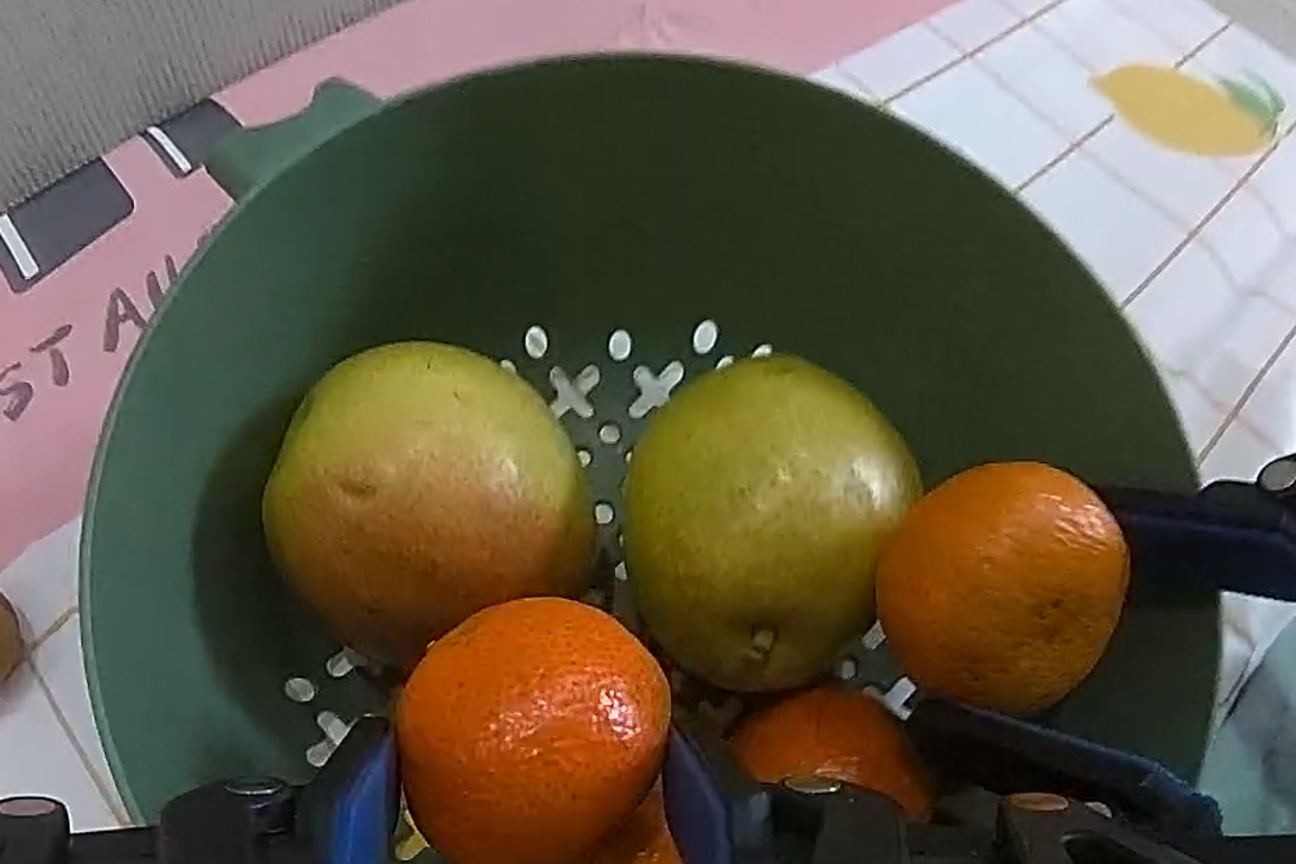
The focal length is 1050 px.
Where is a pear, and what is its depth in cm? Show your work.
Location: (427, 493)
Edge pixels: (272, 560), (566, 431)
Apparent size = √((566 - 272)² + (560 - 431)²) = 321 px
Actual size ≈ 6.0 cm
Distance from the camera = focal length × actual size / apparent size = 1050 × 6.0 / 321 = 19.6 cm
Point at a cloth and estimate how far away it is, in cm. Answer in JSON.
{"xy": [1166, 151], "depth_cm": 29.6}
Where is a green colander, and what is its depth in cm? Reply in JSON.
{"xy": [1069, 291], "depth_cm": 18.3}
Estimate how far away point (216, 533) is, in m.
0.187
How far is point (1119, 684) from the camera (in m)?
0.169
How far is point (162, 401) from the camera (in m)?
0.169
